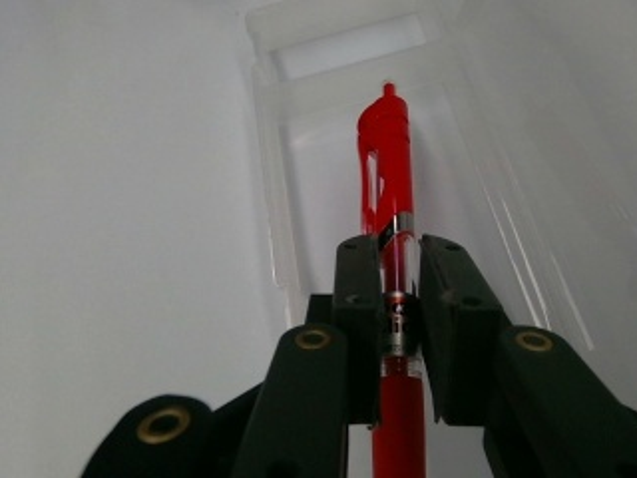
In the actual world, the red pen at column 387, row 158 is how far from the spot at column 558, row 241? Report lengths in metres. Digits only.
0.061

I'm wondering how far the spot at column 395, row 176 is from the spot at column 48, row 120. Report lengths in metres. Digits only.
0.173

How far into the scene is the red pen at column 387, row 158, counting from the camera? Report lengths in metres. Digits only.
0.122

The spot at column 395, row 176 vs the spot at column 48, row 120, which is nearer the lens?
spot at column 395, row 176

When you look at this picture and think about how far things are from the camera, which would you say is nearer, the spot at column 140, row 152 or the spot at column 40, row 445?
spot at column 40, row 445

